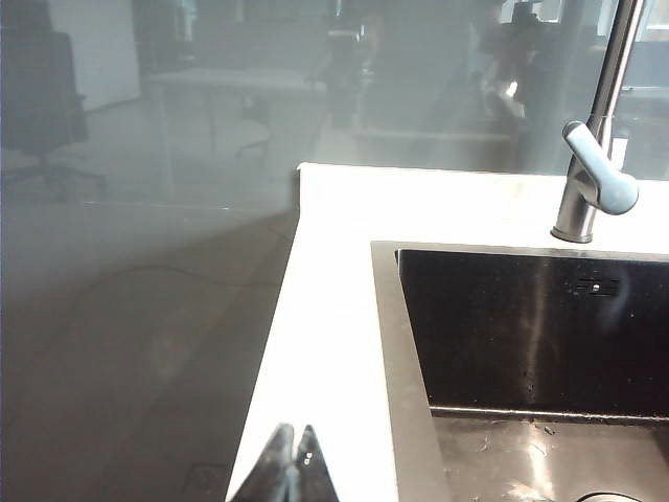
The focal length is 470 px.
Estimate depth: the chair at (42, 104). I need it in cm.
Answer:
55.6cm
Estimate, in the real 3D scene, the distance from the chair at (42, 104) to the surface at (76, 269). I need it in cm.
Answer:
21.1cm
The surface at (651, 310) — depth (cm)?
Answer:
51.4cm
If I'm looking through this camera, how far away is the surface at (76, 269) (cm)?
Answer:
63.5cm
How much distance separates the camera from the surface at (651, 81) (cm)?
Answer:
58.4cm
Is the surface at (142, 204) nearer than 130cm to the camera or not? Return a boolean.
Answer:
True
